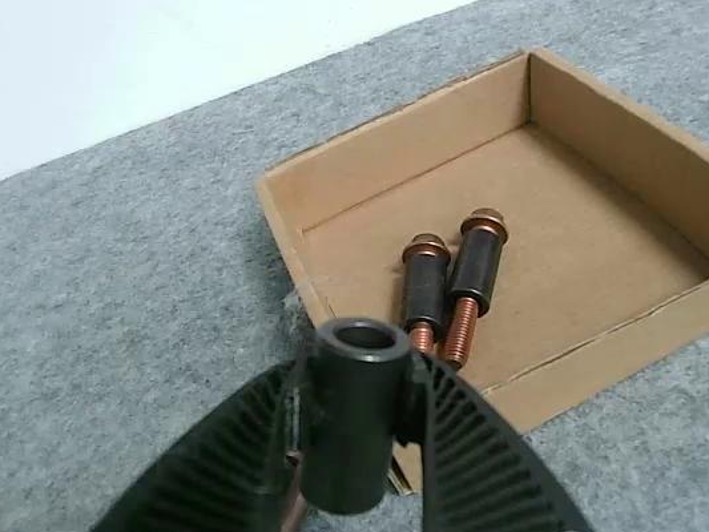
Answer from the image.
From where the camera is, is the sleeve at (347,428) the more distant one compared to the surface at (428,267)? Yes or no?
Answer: no
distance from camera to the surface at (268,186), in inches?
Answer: 10.9 inches
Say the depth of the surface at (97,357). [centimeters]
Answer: 28.6 centimeters
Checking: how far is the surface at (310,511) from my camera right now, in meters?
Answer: 0.205 meters
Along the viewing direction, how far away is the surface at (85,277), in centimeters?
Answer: 33.3 centimeters
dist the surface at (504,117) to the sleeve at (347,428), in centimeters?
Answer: 23.3 centimeters
